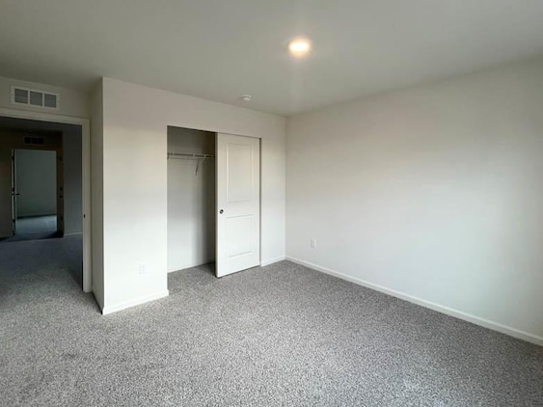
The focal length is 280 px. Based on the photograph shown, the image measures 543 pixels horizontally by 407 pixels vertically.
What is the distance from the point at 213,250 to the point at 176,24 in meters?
3.48

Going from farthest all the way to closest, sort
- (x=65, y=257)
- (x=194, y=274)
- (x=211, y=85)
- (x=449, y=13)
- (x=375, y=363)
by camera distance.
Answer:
(x=65, y=257) → (x=194, y=274) → (x=211, y=85) → (x=375, y=363) → (x=449, y=13)

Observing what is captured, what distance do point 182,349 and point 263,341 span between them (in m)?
0.67

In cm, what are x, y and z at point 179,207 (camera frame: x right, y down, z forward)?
(-139, 6, 424)

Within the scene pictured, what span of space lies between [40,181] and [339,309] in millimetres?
10926

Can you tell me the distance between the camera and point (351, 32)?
1977mm

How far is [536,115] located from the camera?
8.02 feet

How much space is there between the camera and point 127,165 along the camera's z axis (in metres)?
2.96

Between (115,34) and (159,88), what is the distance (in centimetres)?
117

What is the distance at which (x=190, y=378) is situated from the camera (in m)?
2.00

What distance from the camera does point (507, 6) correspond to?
1702 mm

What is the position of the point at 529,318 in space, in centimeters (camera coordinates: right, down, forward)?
(224, 100, 256)

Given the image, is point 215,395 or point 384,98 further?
point 384,98

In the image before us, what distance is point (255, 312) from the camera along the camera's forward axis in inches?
117

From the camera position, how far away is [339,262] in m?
4.04

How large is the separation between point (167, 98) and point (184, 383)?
2.83 metres

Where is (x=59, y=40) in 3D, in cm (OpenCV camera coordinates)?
(-158, -121, 203)

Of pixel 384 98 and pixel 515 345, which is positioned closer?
pixel 515 345

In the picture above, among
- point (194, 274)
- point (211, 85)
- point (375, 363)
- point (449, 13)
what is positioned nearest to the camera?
point (449, 13)

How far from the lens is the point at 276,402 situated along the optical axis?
5.94 ft

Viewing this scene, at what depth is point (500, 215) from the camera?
2.66m

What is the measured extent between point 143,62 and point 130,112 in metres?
0.70
